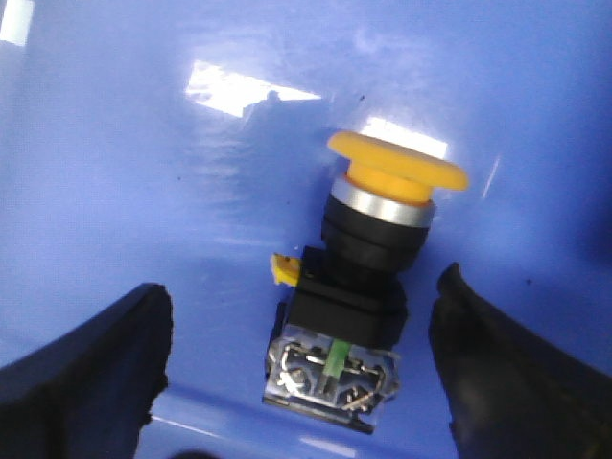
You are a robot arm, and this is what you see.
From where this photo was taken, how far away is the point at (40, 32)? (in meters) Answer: 0.142
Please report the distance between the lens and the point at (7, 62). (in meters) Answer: 0.144
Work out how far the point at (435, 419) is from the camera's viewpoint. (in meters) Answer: 0.163
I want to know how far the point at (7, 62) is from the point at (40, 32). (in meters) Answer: 0.014
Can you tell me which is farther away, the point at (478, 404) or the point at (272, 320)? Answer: point at (272, 320)
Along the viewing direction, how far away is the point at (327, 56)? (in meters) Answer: 0.140
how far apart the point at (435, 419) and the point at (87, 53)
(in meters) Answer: 0.163
